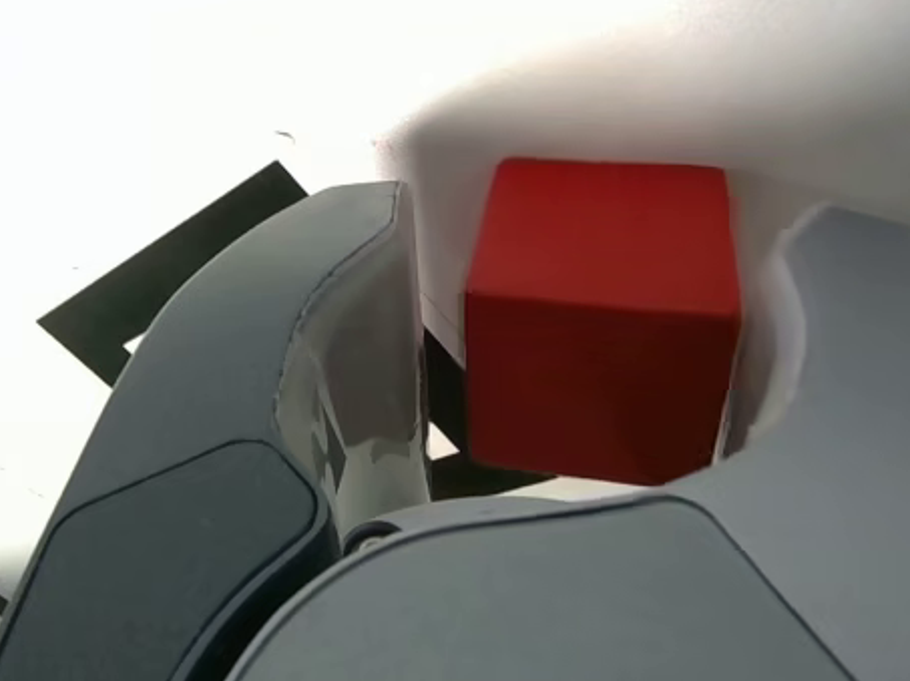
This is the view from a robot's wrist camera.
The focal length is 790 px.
Prompt: What's the red cube's width?
Response: Maybe 3.8 centimeters.

Prompt: How far from the camera would you say the red cube is?
Response: The camera is 11.5 centimeters from the red cube.

